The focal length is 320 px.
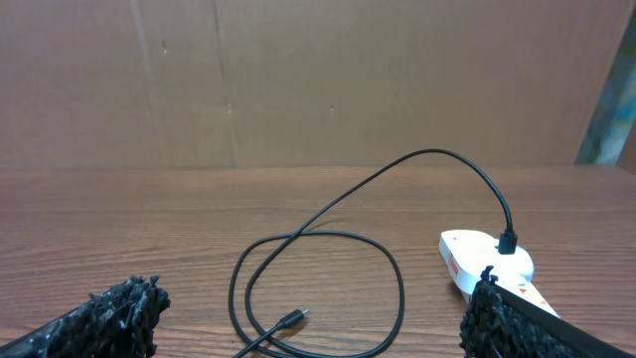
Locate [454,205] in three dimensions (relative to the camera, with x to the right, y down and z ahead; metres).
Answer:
(0.215, 0.042, 0.495)

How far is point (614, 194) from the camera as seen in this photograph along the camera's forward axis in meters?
0.512

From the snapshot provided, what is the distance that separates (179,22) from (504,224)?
60.1 centimetres

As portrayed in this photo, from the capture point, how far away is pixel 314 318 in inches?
12.25

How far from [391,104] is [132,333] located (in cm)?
56.4

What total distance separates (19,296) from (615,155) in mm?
942

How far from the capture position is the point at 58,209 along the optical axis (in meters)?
0.513

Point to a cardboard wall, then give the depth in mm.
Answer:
(319, 81), 575 mm

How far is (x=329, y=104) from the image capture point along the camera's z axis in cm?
59.1

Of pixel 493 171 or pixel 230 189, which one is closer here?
pixel 230 189

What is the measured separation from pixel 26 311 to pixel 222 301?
198 mm

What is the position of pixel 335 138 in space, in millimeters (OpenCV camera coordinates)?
(38, -74, 618)

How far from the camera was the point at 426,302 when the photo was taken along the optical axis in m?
0.326

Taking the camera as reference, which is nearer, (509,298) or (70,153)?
(509,298)

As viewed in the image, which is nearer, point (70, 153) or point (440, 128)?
point (440, 128)

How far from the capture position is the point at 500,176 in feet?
1.908

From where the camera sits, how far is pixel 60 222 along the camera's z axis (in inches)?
18.86

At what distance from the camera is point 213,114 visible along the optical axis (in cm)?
60.7
